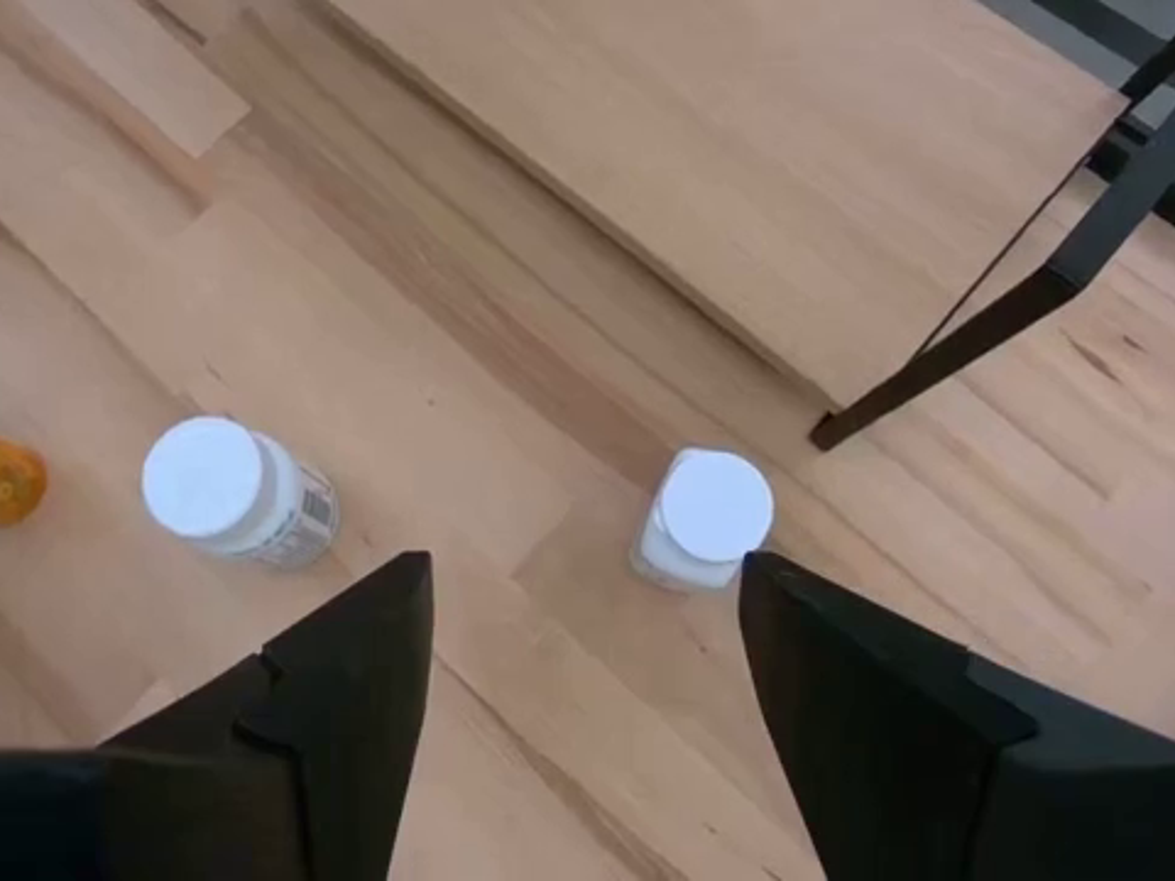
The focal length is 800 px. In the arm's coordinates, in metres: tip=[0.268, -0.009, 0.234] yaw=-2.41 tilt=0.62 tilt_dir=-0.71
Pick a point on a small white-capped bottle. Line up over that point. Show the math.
Small white-capped bottle: pixel (706, 520)
Where the gripper would land: (591, 628)
Offset right in the image: about 0.040 m
Offset up in the image: about 0.035 m
Image right, in the arm's axes = (cos(yaw), sin(yaw)) = (cos(-2.41), sin(-2.41)) = (-0.744, -0.668)
Image up, in the arm's axes = (-sin(yaw), cos(yaw)) = (0.668, -0.744)
Move = offset right * image right + offset up * image up = 0.040 * (-0.744, -0.668) + 0.035 * (0.668, -0.744) = (-0.006, -0.053) m
New position = tip + move = (0.268, -0.009) + (-0.006, -0.053) = (0.262, -0.062) m
Length of the move = sqrt((-0.006)^2 + (-0.053)^2) = 0.053 m
Lined up before moving (within 0.02 m)? 0.053 >= 0.02, so no
